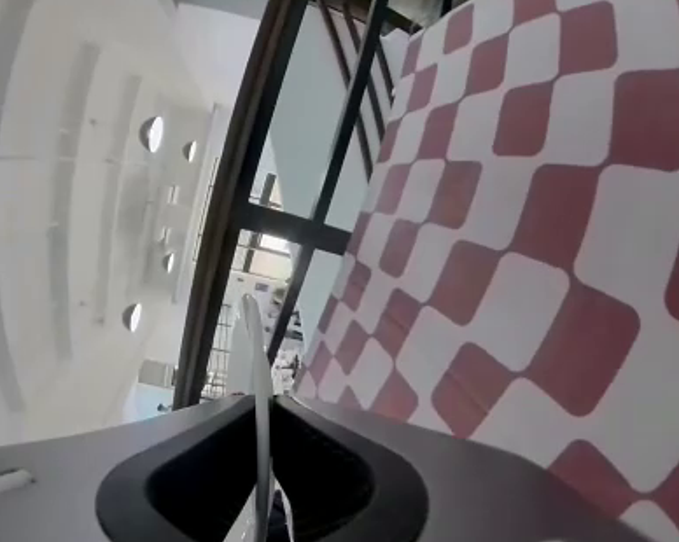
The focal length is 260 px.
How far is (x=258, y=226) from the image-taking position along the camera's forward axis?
0.537 m

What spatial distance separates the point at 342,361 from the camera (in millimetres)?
460

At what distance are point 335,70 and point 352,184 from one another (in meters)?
0.897

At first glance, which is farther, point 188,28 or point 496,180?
point 188,28

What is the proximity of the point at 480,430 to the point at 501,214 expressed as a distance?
20.2cm

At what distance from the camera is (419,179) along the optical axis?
1.243ft

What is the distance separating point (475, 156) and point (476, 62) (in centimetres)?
14.1

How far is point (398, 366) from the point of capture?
34.1cm

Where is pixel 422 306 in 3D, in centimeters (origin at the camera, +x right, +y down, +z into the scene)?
(10.2, 4.3, 33.0)

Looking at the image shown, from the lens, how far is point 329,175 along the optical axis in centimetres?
56.9

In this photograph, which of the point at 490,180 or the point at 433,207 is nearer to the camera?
the point at 490,180

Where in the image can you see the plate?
(256, 369)

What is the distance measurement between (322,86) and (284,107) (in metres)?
0.343

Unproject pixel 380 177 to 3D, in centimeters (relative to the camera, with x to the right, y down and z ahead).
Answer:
(7.8, -16.8, 47.4)

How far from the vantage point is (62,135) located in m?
1.974

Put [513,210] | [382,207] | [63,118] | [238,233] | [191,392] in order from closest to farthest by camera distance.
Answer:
[513,210] → [382,207] → [238,233] → [191,392] → [63,118]

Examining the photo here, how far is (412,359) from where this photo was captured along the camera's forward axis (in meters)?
0.323

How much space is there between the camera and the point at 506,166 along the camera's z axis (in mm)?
254

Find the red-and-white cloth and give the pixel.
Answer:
(585, 159)
